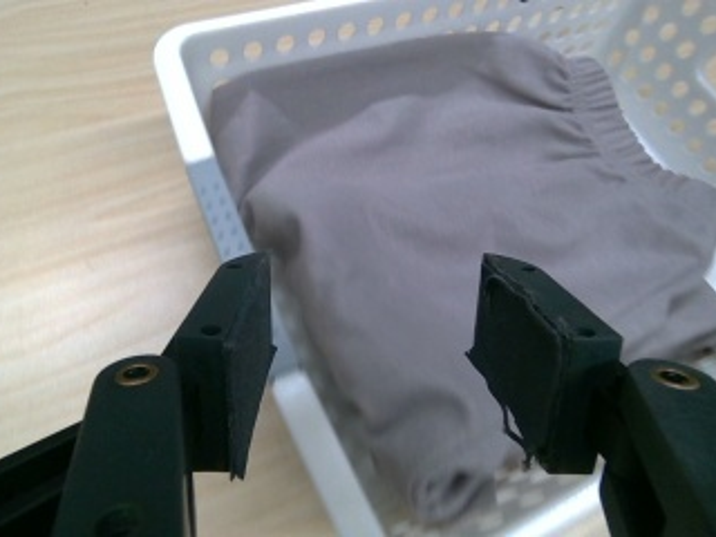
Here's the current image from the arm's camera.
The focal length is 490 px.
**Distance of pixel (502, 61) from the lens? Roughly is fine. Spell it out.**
two hundred sixty-nine millimetres

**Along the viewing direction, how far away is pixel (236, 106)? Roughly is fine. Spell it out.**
two hundred twenty-five millimetres

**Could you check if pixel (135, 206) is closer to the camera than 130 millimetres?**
nope

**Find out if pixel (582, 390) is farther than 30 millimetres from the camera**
yep

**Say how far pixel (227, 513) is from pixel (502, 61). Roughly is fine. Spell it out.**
two hundred sixty-one millimetres

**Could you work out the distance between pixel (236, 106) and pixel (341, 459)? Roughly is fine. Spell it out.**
one hundred sixty-eight millimetres

